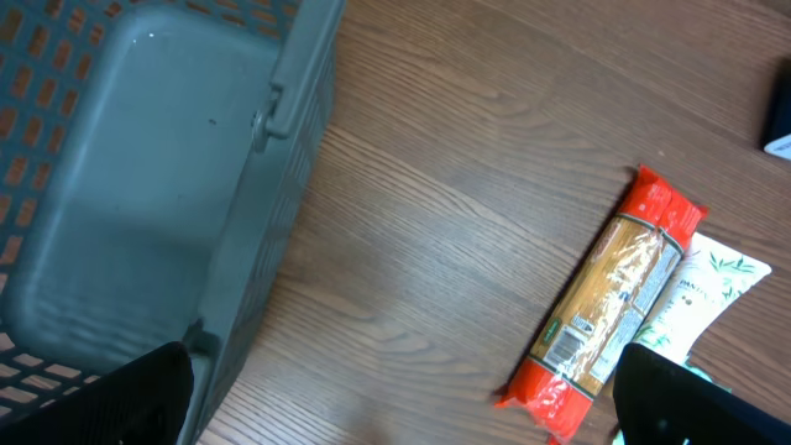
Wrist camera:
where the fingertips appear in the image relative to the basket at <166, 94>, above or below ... below
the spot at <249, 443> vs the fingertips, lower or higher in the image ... lower
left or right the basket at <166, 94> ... left
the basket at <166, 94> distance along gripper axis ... 36 centimetres
